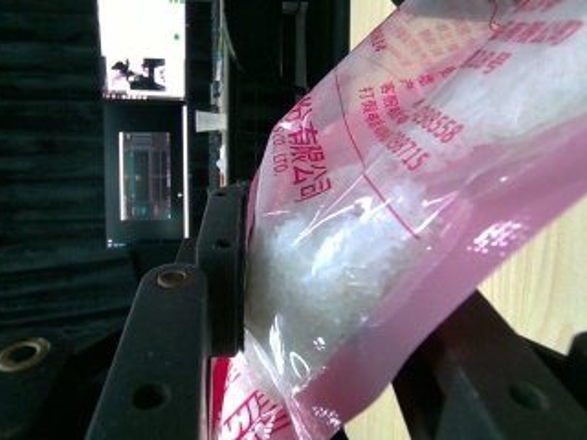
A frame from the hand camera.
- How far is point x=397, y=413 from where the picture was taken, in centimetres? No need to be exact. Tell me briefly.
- Looks like 46 centimeters.
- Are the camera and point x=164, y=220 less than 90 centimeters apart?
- No
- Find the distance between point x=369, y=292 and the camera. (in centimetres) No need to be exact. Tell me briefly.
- 7 centimeters from the camera.
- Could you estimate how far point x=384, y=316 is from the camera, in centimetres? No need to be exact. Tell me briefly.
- Roughly 7 centimeters from the viewpoint.
